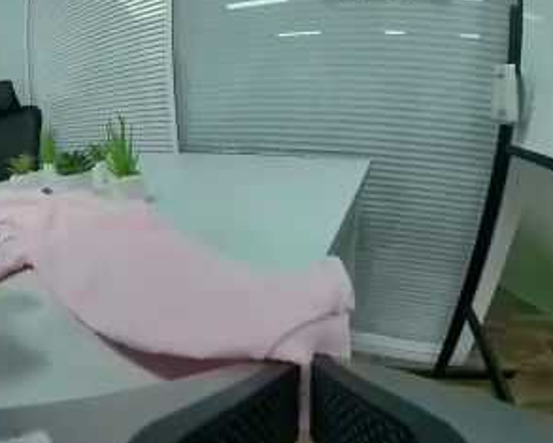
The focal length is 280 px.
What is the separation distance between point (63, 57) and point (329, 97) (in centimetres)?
128.3

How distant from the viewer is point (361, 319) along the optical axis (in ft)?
3.304

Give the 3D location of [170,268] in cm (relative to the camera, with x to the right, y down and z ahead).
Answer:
(-8.8, 3.9, 23.2)

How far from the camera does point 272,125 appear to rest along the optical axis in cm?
86.0

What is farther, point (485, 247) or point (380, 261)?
point (380, 261)

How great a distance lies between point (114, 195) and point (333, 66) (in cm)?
64.7

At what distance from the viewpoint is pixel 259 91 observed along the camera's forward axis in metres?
0.835

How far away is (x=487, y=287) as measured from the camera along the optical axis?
0.763 m

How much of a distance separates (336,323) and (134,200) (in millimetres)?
392

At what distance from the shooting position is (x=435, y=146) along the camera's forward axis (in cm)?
70.4

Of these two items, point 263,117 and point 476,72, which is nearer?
point 476,72

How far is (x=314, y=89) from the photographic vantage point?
77.4 cm

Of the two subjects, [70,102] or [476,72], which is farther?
[70,102]

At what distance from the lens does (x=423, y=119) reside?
691mm

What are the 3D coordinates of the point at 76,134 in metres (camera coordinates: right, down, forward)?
(-0.966, -0.408, 1.218)

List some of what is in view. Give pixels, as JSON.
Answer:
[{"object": "pink cuff", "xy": [319, 315]}]

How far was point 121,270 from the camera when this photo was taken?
0.229m
